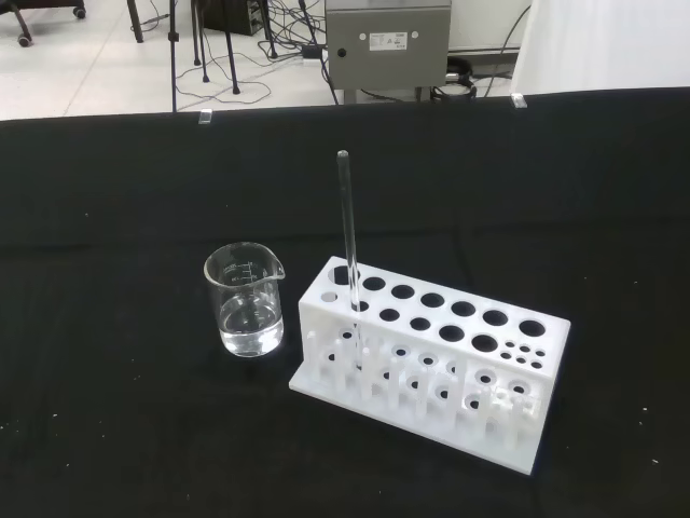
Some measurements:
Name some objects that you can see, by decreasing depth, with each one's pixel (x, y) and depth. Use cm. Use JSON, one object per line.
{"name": "gray metal box", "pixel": [378, 44], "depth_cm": 238.4}
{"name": "glass beaker", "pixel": [242, 278], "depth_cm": 67.0}
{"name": "white test tube rack", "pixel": [473, 375], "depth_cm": 55.2}
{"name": "glass stirring rod", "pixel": [343, 157], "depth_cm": 48.2}

